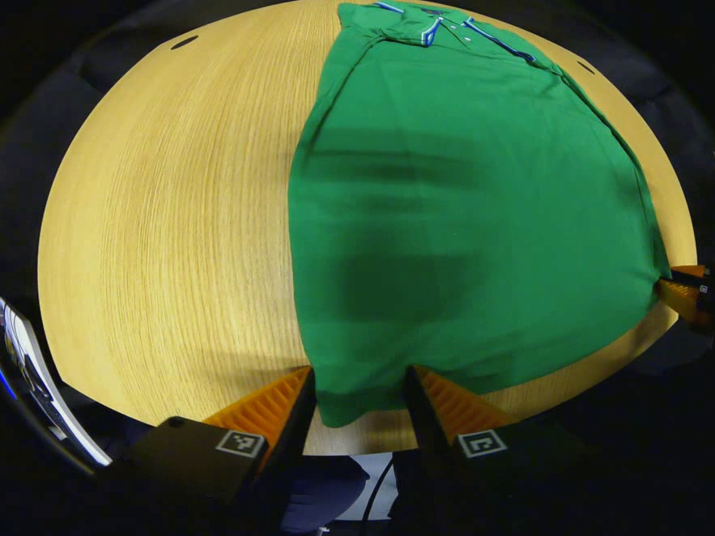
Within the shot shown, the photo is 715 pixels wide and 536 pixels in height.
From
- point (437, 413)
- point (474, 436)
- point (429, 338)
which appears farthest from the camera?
point (429, 338)

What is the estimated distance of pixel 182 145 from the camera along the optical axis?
136 mm

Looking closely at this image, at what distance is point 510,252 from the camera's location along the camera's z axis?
0.13 m

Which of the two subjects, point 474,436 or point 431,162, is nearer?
point 474,436

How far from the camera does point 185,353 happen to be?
12.5 cm

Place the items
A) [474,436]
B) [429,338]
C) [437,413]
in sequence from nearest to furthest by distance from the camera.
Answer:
[474,436] → [437,413] → [429,338]

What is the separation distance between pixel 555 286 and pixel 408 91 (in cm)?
18.1

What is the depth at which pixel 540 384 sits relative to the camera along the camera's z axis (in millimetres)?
125

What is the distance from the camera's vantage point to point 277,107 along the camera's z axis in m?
0.14

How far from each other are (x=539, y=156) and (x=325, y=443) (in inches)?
10.42

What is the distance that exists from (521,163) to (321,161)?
0.13 metres

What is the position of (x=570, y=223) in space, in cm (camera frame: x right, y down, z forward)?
(14.7, -3.5, 13.2)

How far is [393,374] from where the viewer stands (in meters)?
0.13

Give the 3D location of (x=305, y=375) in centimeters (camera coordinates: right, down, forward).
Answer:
(-2.7, 6.2, 11.9)

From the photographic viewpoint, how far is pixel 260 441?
62mm

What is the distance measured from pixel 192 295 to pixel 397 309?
0.384 feet

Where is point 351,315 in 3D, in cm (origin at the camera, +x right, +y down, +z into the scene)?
(-0.3, 2.7, 12.8)

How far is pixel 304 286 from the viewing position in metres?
0.13

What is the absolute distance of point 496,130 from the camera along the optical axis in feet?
0.46

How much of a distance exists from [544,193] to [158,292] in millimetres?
262

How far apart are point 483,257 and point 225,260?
14.3 cm

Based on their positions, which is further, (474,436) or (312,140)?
(312,140)
